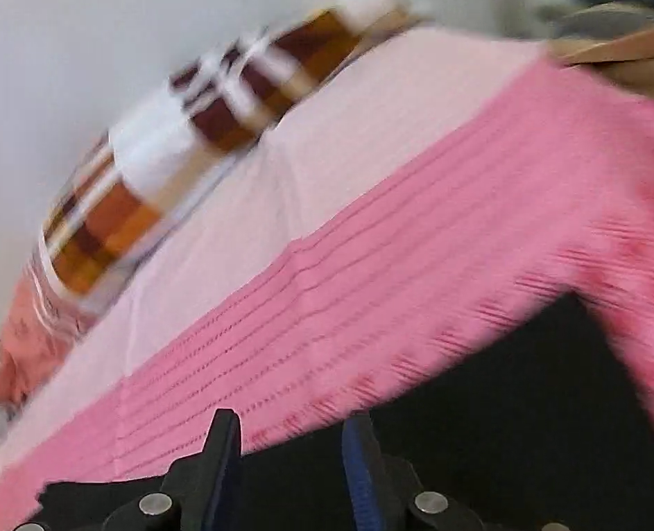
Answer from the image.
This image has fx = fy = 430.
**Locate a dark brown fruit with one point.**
There isn't a dark brown fruit in this view.

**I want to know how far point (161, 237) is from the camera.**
48.1 cm

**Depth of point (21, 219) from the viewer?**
54.8 cm

